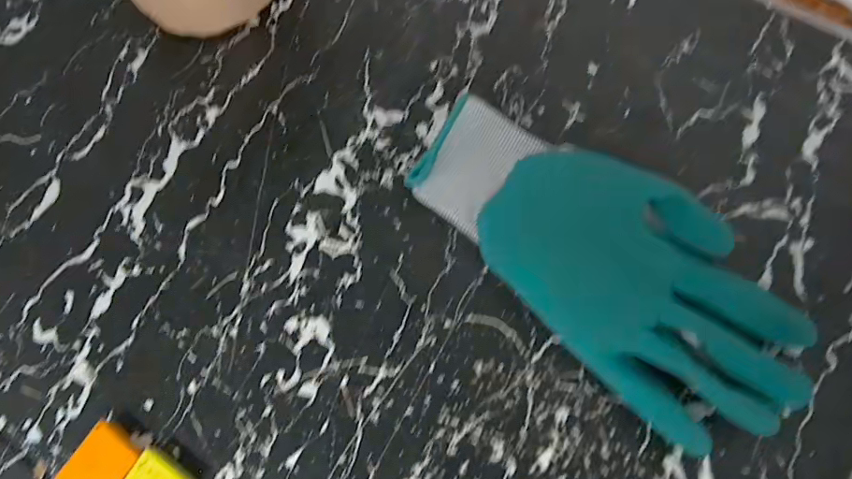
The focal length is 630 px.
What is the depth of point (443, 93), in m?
0.40
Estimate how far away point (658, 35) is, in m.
0.40
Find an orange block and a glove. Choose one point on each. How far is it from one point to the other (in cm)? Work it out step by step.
Orange block: at (91, 476), depth ~ 31.4 cm
Glove: at (601, 242), depth ~ 33.0 cm
Gap across the image ~ 28.2 cm
Depth gap = 33.0 - 31.4 = 1.6 cm
Distance = sqrt(gap across the image**2 + depth gap**2) = sqrt(28.2**2 + 1.6**2) = 28.2 cm
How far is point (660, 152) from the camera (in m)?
0.37
